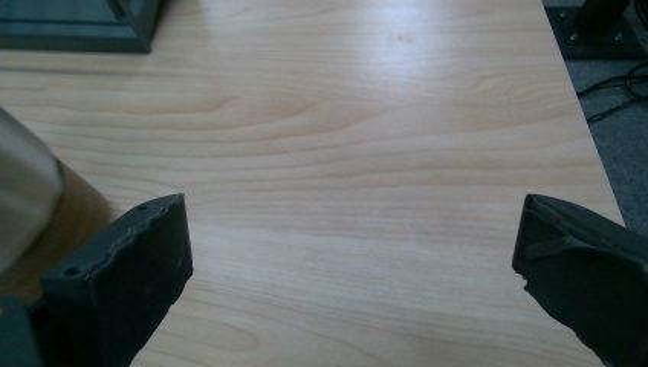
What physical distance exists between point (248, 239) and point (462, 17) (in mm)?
210

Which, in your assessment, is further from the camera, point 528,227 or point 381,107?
point 381,107

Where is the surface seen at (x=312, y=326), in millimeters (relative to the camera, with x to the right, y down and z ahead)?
(-4, 57, 133)

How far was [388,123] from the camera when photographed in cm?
18.5

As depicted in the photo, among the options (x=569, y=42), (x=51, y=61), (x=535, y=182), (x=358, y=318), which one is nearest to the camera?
(x=358, y=318)

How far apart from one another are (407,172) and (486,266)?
5.6cm

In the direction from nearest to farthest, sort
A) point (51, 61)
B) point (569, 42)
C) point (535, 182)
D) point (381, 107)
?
point (535, 182) < point (381, 107) < point (51, 61) < point (569, 42)

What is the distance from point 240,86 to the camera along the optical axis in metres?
0.210

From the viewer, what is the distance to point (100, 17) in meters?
0.232

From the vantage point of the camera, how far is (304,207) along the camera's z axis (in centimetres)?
16.1

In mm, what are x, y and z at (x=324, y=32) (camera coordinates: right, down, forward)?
(2, -107, 233)

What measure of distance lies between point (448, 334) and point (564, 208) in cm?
7.5

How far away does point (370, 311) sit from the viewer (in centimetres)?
13.4

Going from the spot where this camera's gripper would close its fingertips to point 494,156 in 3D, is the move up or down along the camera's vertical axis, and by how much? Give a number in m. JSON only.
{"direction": "up", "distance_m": 0.022}

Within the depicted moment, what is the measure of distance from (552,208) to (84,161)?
0.719ft

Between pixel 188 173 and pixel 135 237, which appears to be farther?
pixel 188 173

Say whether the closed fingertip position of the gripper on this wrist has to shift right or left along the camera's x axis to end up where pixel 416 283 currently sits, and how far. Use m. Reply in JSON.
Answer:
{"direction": "right", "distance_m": 0.030}

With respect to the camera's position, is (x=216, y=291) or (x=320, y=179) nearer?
(x=216, y=291)

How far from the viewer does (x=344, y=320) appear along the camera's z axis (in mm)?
133

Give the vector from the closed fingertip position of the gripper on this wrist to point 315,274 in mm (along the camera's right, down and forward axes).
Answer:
(-12, 31, 31)

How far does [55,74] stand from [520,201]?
30.3 cm

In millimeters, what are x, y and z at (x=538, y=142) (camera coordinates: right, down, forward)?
(112, -22, 171)

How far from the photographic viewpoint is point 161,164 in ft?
0.597

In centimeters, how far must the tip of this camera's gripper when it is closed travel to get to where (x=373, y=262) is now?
4.4

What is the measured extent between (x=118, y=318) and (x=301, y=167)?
0.121m

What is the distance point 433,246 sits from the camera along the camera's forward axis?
0.146 meters

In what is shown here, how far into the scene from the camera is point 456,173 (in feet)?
0.542
